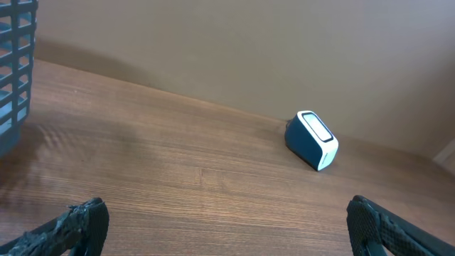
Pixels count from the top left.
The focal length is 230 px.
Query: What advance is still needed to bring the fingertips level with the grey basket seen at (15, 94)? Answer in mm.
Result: 180
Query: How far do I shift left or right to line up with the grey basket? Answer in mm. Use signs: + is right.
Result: -243
